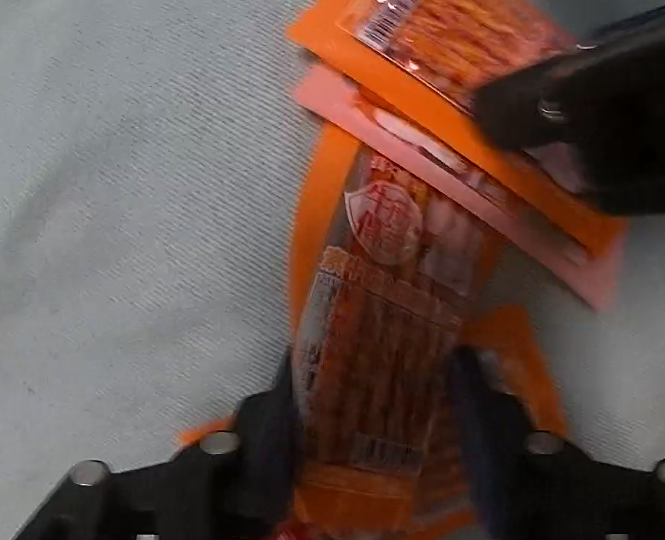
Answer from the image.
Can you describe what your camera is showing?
Several orange packets and a pink one with clear windows lie overlapping on a pale grey-blue cloth, with black gripper parts reaching in from the edges.
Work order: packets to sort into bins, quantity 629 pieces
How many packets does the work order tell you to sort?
The work order says to sort 629 pieces.
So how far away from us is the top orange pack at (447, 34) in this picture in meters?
Approximately 0.102 meters.
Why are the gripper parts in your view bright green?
They aren't green; they're black.
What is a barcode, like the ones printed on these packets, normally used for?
It is scanned to identify a product, for example at a checkout.
